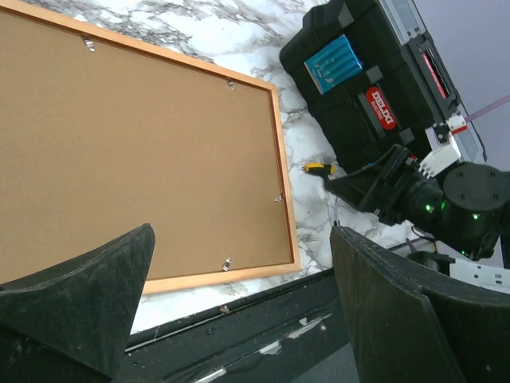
**How far away along the pointing direction is the brown backing board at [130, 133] from the gripper fingertips in inches?**
9.4

**Which way should the end effector shift to line up with the brown backing board, left or right?**
left

